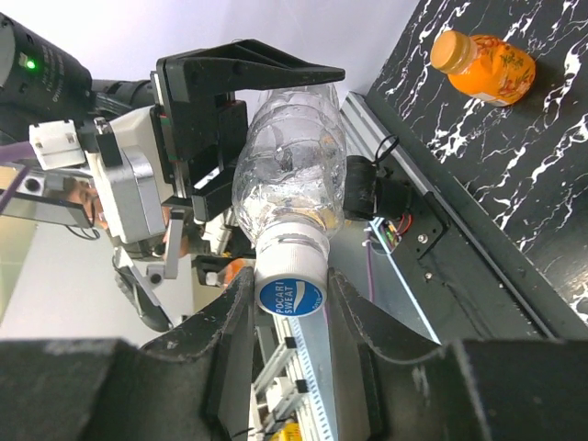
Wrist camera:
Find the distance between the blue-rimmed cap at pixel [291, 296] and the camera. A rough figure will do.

14 centimetres.

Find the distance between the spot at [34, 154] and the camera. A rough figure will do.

16 centimetres.

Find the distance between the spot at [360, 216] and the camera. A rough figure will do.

51 centimetres.

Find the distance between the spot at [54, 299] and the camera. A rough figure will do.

208 centimetres.

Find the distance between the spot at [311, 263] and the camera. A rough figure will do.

14 centimetres.

